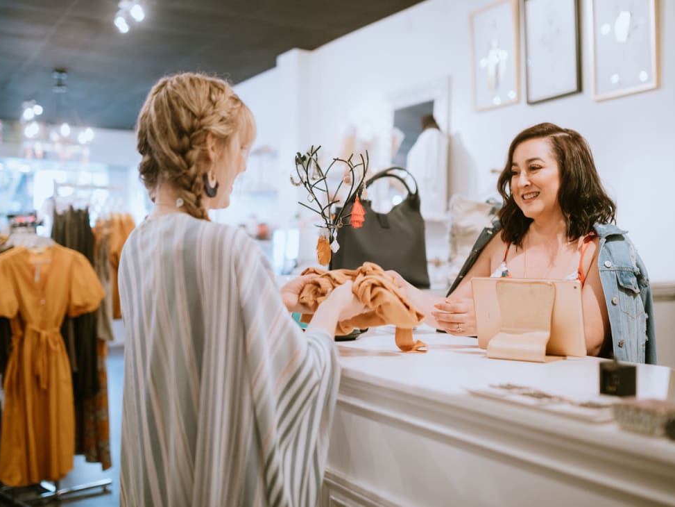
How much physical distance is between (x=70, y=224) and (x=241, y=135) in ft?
9.96

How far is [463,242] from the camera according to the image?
3895 millimetres

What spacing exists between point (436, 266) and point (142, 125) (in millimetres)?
3733

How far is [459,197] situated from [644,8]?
1.45 metres

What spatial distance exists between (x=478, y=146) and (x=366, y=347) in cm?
318

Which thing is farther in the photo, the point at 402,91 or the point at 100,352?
the point at 402,91

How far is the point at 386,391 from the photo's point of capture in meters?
1.36

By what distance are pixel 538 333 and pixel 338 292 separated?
51 centimetres

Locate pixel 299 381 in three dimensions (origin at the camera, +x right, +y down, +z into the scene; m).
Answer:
(-0.08, 0.26, 1.25)

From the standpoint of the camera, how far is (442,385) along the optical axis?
49.4 inches

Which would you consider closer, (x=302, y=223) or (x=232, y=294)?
(x=232, y=294)

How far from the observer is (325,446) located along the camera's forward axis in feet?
4.46

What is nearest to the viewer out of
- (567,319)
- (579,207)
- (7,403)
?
(567,319)

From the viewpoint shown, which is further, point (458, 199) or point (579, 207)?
point (458, 199)

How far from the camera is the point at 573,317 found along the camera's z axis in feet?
5.05

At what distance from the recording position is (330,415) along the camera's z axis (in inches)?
52.9

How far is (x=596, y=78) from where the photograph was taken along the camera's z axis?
375 cm

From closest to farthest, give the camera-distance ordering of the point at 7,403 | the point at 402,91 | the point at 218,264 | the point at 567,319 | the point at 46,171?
the point at 218,264 < the point at 567,319 < the point at 7,403 < the point at 402,91 < the point at 46,171

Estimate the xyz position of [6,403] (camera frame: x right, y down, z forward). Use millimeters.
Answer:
(-1828, 830, 3444)

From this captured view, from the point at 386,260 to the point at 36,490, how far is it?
2.76 meters

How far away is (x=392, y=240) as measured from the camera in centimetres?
274

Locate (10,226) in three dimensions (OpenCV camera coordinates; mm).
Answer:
(-2127, -174, 4057)

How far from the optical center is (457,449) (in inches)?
47.4
